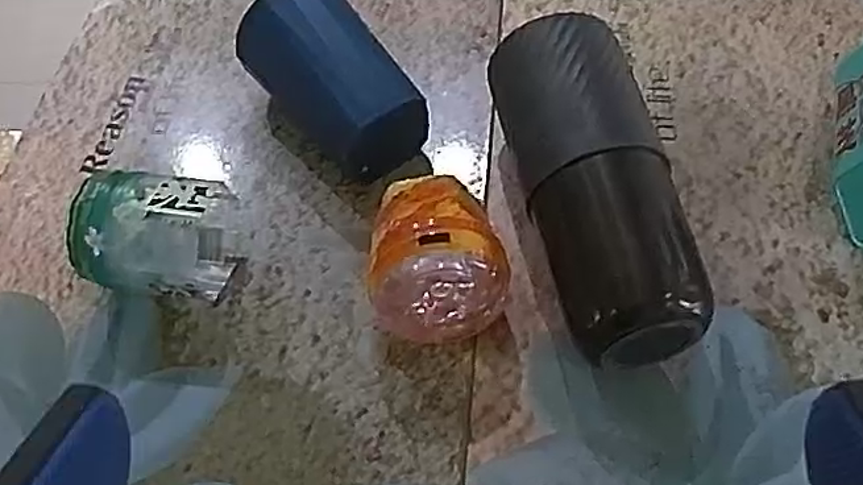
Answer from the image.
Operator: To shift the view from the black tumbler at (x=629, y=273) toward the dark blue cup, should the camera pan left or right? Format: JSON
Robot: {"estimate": "left"}
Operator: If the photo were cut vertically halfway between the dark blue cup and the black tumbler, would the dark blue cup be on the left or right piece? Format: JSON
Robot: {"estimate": "left"}
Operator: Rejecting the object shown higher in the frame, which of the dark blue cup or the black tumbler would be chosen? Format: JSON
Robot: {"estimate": "the black tumbler"}
